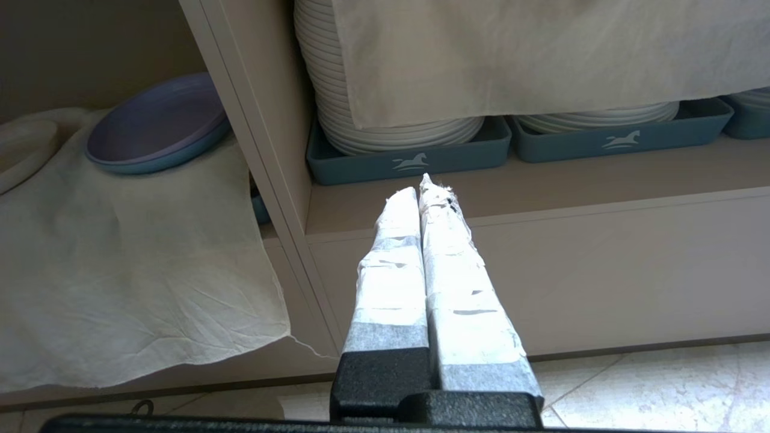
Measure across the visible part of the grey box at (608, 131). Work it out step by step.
Physical size ≈ 26.4 cm
Opposite edges: (512, 140), (727, 121)
Apparent size = √((727 - 512)² + (140 - 121)²) = 216 px
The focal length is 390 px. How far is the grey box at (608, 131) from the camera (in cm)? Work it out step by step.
Depth = focal length · physical size / apparent size = 390 · 26.4 / 216 = 47.7 cm
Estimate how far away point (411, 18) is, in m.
0.38
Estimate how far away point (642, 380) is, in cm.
66.2
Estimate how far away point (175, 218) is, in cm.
44.1
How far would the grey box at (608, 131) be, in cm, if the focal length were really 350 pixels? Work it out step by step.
Depth = focal length · physical size / apparent size = 350 · 26.4 / 216 = 42.8 cm
